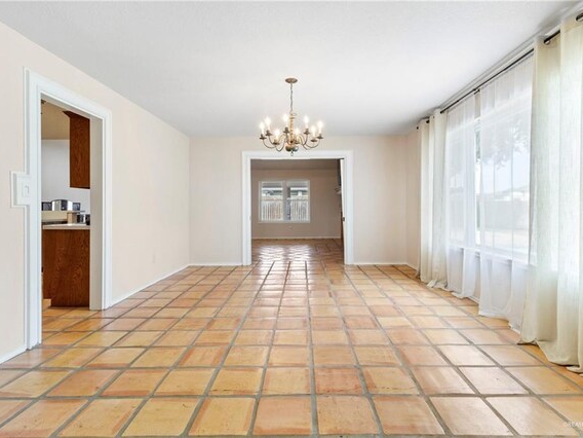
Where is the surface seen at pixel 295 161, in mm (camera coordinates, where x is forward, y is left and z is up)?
(10382, -118, 1824)

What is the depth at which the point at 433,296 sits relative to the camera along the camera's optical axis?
3.85m

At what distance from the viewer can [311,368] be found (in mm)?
2136

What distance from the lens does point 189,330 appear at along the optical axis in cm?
284

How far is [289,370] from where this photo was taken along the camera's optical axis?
2.11 meters

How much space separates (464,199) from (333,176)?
8089 millimetres

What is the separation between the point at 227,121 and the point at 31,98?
271 cm

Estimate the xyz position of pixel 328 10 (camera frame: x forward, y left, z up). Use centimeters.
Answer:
(217, -25, 139)

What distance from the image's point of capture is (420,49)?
2710 millimetres

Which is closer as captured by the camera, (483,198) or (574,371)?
(574,371)

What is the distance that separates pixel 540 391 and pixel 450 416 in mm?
666

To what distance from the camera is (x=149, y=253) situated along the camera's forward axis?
14.9ft

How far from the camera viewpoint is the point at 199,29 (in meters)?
2.39

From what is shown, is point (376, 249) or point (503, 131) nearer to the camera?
point (503, 131)

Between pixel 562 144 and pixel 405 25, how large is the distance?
4.53 ft

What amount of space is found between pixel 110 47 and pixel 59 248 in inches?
88.6

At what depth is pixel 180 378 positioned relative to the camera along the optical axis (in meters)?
2.03

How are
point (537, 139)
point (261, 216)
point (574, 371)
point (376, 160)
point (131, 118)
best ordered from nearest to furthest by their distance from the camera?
1. point (574, 371)
2. point (537, 139)
3. point (131, 118)
4. point (376, 160)
5. point (261, 216)

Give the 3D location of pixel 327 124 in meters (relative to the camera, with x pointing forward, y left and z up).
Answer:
(5.20, -0.59, 1.51)

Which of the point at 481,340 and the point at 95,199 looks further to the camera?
the point at 95,199

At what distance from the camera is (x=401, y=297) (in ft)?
12.5

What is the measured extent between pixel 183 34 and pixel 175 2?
366 millimetres

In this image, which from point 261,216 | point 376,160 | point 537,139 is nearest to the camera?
point 537,139
